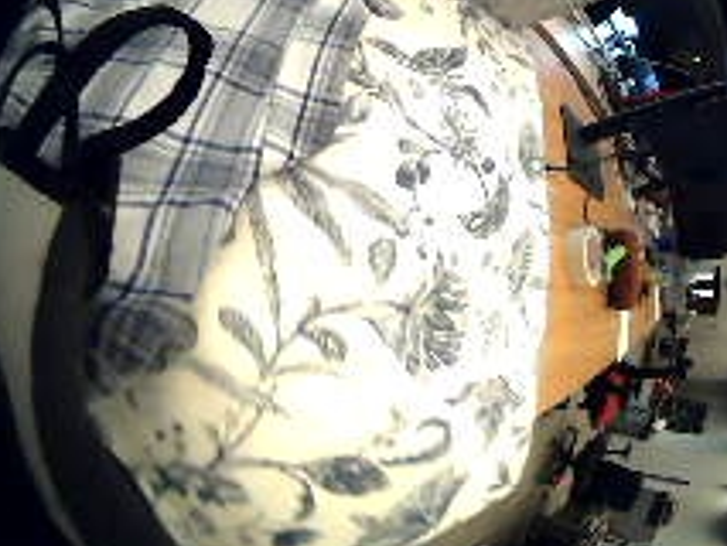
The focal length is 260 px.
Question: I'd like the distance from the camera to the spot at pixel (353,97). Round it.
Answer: 17 cm

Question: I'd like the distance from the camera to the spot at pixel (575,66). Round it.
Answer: 49 cm

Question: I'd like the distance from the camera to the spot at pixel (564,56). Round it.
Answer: 47 cm

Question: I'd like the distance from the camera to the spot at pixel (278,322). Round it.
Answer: 16 cm

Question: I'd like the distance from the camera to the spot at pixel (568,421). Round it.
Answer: 207 cm

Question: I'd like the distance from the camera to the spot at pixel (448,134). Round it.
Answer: 21 cm

